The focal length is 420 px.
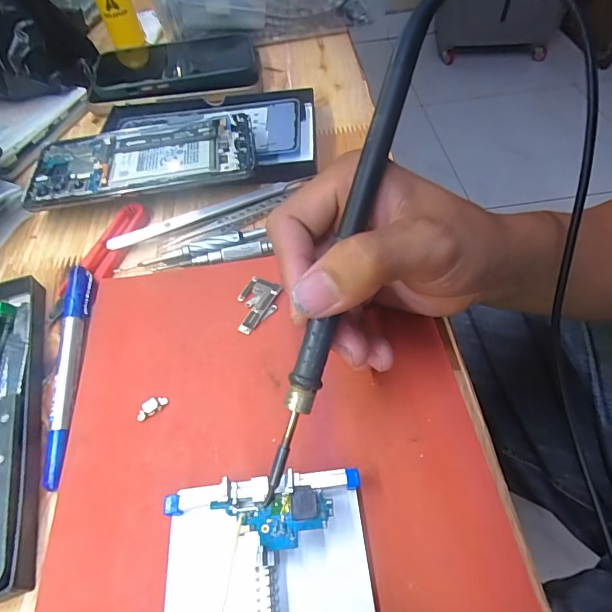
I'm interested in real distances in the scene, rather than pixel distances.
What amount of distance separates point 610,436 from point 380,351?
29.2 centimetres

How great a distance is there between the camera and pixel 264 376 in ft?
0.718

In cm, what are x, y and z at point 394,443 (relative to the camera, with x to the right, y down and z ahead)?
(4.1, 6.4, 19.4)

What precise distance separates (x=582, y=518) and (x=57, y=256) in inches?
19.30

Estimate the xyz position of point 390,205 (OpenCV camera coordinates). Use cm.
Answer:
(3.6, -4.3, 17.7)

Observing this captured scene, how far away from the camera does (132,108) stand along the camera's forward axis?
1.190ft

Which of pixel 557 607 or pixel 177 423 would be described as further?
pixel 557 607

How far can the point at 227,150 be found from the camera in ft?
1.004

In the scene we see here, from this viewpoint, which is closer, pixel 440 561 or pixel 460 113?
pixel 440 561

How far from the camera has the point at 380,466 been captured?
189mm

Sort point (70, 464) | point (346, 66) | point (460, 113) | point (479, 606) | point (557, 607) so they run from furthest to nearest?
point (460, 113) > point (346, 66) > point (557, 607) > point (70, 464) > point (479, 606)

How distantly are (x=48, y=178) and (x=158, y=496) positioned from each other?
23.9 centimetres

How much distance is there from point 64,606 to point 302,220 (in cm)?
18.5

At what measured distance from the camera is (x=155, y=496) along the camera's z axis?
18.8cm

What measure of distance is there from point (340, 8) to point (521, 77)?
132.3 centimetres

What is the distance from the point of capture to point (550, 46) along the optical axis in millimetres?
1464

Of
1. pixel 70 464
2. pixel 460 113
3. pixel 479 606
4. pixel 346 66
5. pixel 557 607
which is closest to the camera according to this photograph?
pixel 479 606

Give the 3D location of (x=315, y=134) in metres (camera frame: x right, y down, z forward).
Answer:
(0.008, -0.143, 0.348)

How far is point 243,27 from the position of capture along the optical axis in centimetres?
40.9

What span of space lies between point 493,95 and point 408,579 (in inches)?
63.56

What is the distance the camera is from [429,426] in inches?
7.81

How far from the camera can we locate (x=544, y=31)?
1.454 metres

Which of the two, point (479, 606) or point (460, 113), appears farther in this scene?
point (460, 113)
